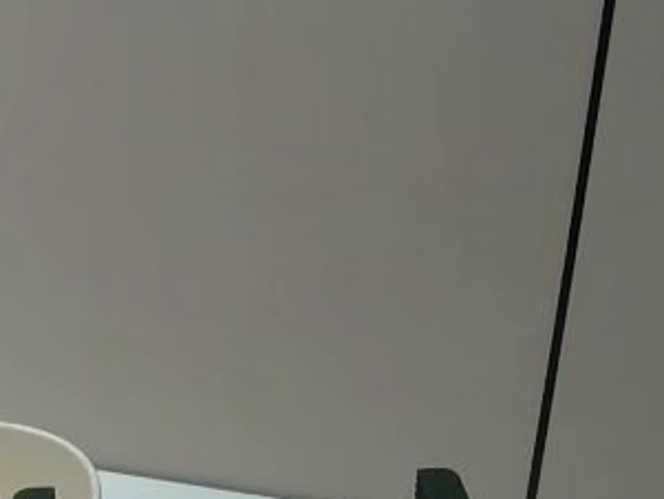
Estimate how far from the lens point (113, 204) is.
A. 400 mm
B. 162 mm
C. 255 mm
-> A. 400 mm
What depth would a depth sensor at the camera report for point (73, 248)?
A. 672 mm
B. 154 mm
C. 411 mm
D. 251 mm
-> C. 411 mm
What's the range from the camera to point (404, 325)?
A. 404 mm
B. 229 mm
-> A. 404 mm
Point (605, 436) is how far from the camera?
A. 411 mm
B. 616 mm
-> A. 411 mm
